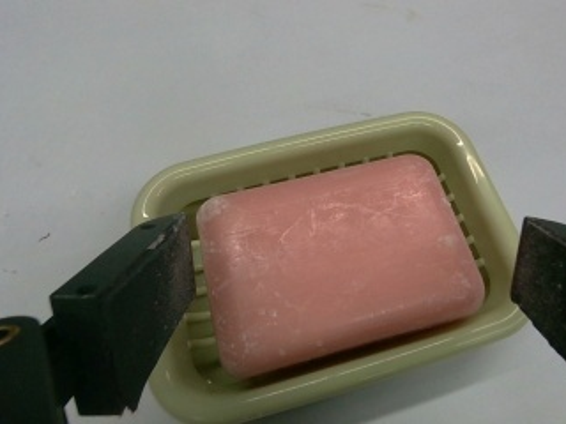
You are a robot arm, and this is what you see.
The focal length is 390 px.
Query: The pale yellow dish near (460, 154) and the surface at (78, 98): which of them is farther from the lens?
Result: the surface at (78, 98)
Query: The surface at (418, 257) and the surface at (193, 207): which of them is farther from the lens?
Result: the surface at (193, 207)
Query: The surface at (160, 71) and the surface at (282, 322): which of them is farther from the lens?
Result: the surface at (160, 71)
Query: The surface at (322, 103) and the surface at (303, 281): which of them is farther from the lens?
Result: the surface at (322, 103)
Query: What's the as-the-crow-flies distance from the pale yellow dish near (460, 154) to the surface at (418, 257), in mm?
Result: 51 mm
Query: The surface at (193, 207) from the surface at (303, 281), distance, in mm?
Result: 58 mm
